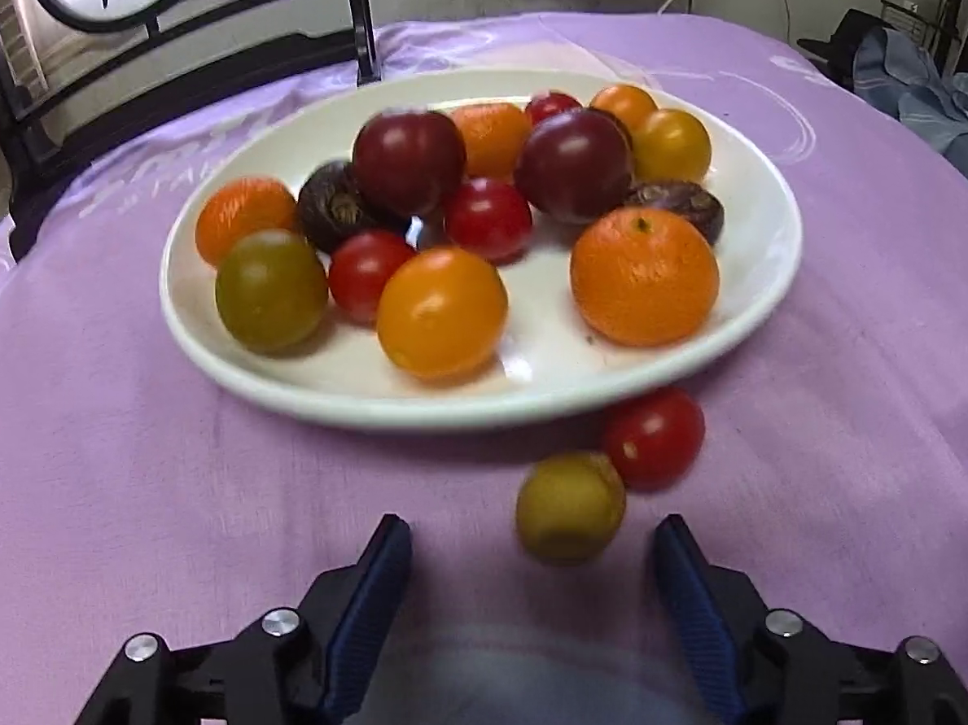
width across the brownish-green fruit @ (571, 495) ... 25 millimetres
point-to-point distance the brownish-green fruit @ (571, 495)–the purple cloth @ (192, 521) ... 114 millimetres
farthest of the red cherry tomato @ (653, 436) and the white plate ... The white plate
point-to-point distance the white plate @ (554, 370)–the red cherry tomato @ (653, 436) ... 39 millimetres
